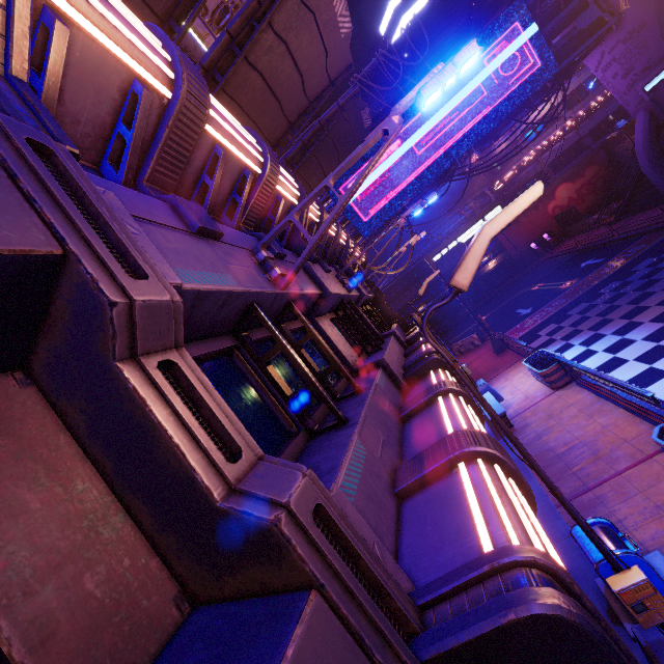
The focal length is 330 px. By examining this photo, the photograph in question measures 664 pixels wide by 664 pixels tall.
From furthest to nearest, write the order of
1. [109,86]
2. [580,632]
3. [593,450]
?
[593,450] > [109,86] > [580,632]

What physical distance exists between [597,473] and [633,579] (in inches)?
206

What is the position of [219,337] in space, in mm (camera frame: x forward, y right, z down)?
(3309, -1122, 57)

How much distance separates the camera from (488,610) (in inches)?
49.7

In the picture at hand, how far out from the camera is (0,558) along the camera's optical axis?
1.03 metres

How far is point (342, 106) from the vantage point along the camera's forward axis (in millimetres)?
11547

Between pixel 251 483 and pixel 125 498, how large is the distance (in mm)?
521

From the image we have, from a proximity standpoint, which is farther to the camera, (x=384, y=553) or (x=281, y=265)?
(x=281, y=265)

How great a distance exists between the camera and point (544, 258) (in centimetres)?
3650

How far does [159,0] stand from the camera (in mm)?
5652

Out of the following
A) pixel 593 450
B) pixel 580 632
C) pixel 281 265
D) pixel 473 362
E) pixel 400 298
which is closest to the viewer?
pixel 580 632

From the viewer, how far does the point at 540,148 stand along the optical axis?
39.4 meters

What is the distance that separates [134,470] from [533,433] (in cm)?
1236

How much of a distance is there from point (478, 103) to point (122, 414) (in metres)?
24.4

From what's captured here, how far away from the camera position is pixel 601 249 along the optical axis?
2495 centimetres

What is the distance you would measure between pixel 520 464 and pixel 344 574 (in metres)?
10.8

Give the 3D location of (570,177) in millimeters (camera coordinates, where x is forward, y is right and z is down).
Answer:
(38219, 27410, -17736)

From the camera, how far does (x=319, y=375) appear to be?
463 cm

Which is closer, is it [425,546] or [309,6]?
[425,546]

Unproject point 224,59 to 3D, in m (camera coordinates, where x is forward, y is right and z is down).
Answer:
(7.26, -2.35, -5.95)

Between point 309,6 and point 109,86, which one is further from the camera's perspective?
point 309,6

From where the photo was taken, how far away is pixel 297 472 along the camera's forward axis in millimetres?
1461

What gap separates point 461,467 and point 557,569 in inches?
49.8
